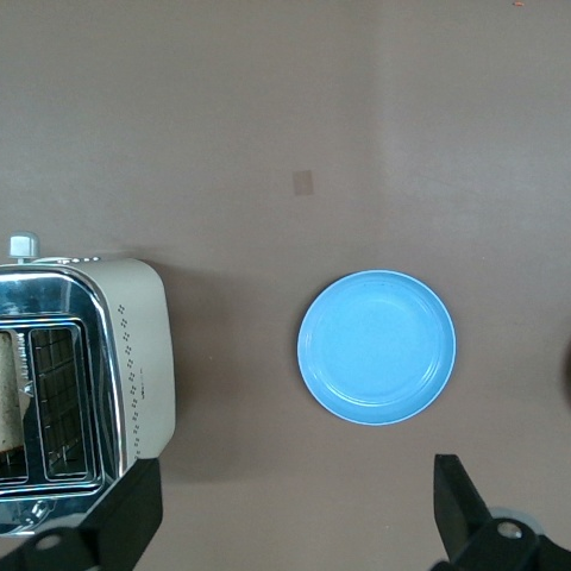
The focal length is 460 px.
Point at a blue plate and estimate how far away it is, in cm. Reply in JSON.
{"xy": [377, 333], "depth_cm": 59.0}
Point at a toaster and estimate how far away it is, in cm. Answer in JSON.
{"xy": [86, 324], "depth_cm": 40.0}
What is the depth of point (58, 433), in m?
0.431
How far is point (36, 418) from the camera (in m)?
0.410
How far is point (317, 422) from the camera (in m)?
0.608
